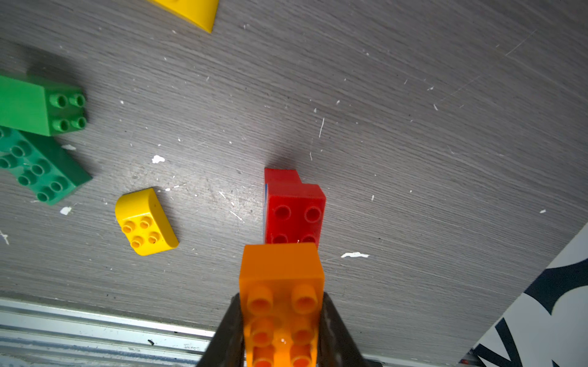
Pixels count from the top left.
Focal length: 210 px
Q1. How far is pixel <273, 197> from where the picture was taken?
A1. approx. 11.0 centimeters

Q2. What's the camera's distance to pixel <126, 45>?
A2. approx. 15.5 centimeters

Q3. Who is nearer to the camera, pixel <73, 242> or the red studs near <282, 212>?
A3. the red studs near <282, 212>

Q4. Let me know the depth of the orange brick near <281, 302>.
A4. approx. 7.6 centimeters

